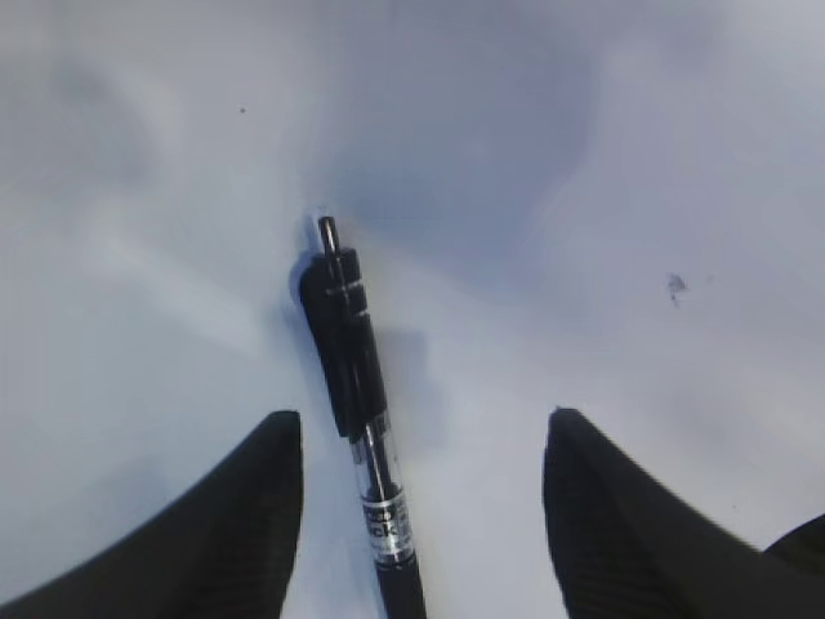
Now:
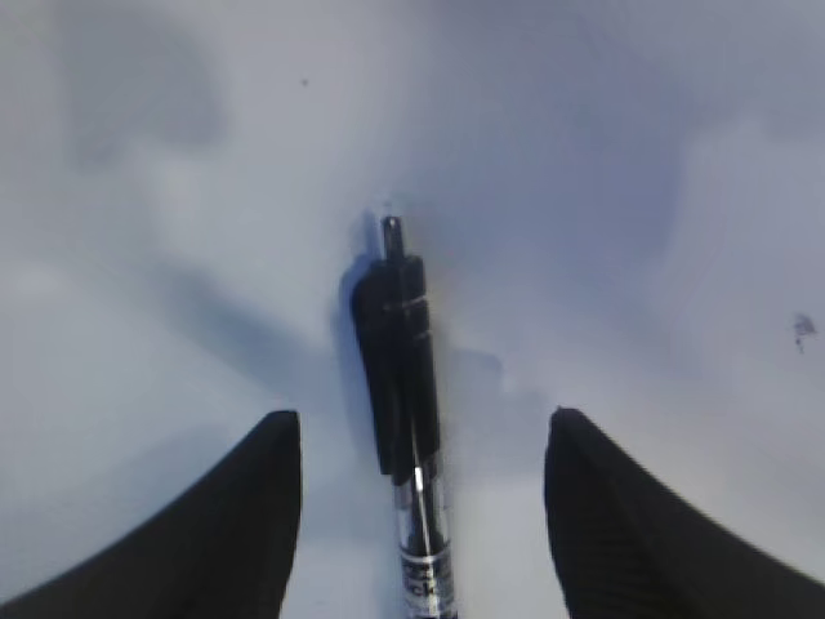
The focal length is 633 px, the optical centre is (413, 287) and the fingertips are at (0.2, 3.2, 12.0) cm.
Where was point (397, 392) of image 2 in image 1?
[345, 363]
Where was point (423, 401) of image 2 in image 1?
[367, 369]
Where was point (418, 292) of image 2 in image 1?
[354, 277]
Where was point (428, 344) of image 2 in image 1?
[367, 321]
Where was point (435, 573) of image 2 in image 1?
[391, 515]
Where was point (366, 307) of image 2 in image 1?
[312, 293]
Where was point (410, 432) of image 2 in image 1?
[358, 397]
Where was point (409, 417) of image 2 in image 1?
[356, 384]
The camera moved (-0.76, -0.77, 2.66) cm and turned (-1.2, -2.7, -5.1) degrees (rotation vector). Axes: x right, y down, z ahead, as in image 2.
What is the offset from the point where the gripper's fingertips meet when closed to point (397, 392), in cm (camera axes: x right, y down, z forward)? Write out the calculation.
In image 1: (345, 363)
Lens distortion: small
Without the rotation = (345, 363) rotated by (1.2, 2.7, 5.1) degrees = (369, 344)
Shift in y = 344 - 392 = -48 px
Pixels from centre = 344 - 287 = 57 px
Depth = (focal length × move down - pixels from centre × move ahead) / shift = (633 × (-0.77) - 57 × 2.66) / (-48) = (-487.41 - 151.62) / (-48) = -639.03 / (-48) = 13.3 cm
Right of the camera = (x - centre x) × depth / focal length = (397 - 413) × 13.3 / 633 = -0.3 cm
Down from the camera = (y - centre y) × depth / focal length = (392 - 287) × 13.3 / 633 = 2.2 cm
Offset = (right, down, depth) - fingertips = (-0.3, 2.2, 13.3) - (0.2, 3.2, 12.0) = (-0.5, -1.0, 1.3) cm
Between the fingers? no
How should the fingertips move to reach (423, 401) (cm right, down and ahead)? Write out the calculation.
In image 1: (367, 369)
Lens distortion: small
Without the rotation = (367, 369) rotated by (1.2, 2.7, 5.1) degrees = (390, 352)
Shift in y = 352 - 401 = -49 px
Pixels from centre = 352 - 287 = 65 px
Depth = (focal length × move down - pixels from centre × move ahead) / shift = (633 × (-0.77) - 65 × 2.66) / (-49) = (-487.41 - 172.9) / (-49) = -660.31 / (-49) = 13.5 cm
Right of the camera = (x - centre x) × depth / focal length = (423 - 413) × 13.5 / 633 = 0.2 cm
Down from the camera = (y - centre y) × depth / focal length = (401 - 287) × 13.5 / 633 = 2.4 cm
Offset = (right, down, depth) - fingertips = (0.2, 2.4, 13.5) - (0.2, 3.2, 12.0) = (0.0, -0.8, 1.5) cm
Between the fingers? no
